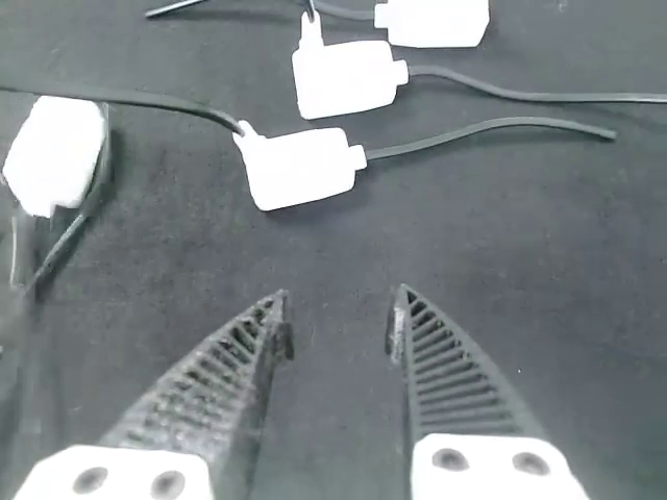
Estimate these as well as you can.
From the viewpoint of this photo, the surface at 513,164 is 23.2 cm away.
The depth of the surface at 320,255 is 22.6 cm.
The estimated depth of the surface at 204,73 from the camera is 24.7 cm.
